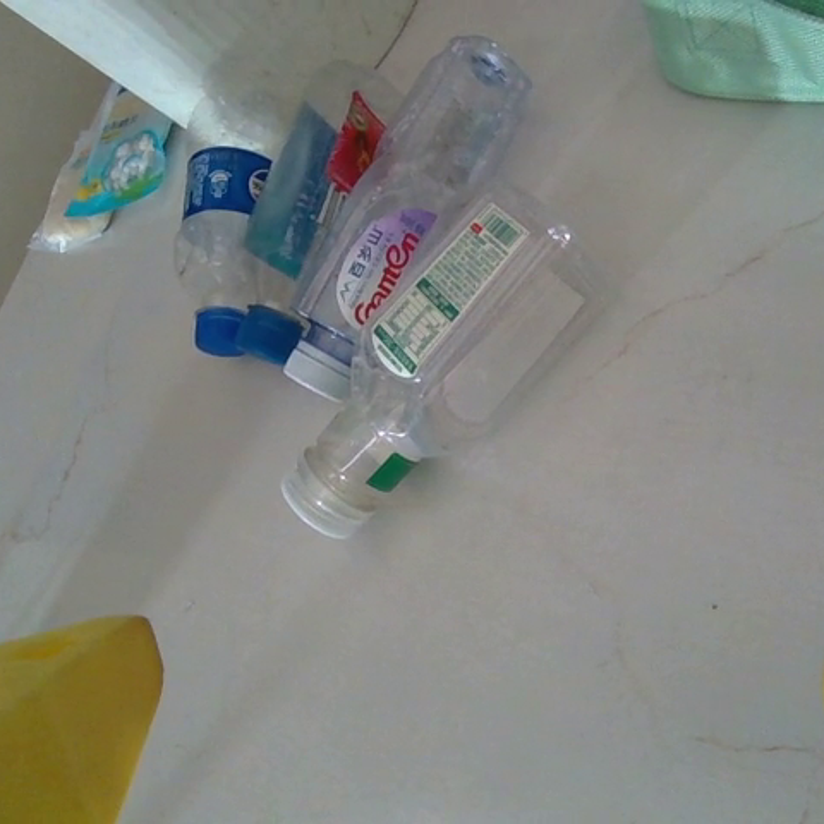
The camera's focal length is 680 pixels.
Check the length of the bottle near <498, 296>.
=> 162 millimeters
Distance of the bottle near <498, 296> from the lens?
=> 253 millimeters
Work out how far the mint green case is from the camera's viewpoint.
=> 259 millimeters
